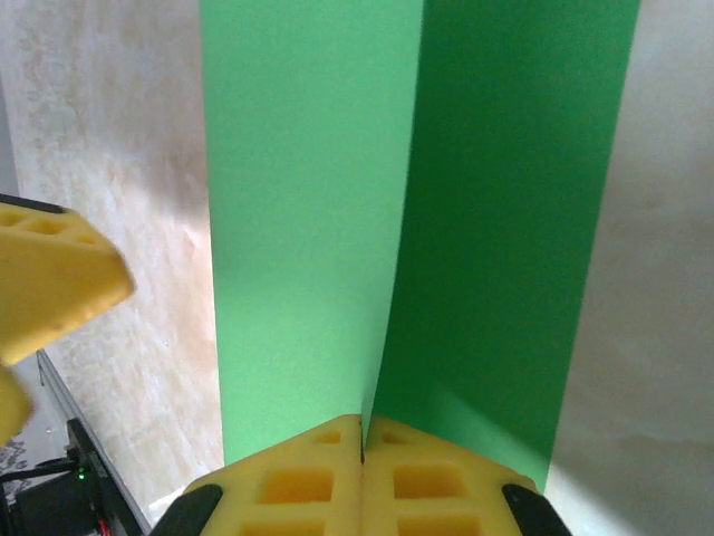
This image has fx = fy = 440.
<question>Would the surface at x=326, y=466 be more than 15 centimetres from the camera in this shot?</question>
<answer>no</answer>
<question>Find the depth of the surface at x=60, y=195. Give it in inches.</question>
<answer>about 14.7 inches</answer>
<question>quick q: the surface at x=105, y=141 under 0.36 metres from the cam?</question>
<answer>yes</answer>
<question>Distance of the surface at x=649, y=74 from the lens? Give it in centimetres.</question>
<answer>about 6.8 centimetres</answer>
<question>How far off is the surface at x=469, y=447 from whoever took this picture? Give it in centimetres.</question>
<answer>about 9.9 centimetres</answer>
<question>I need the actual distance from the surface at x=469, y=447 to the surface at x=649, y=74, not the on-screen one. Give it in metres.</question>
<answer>about 0.080 metres</answer>
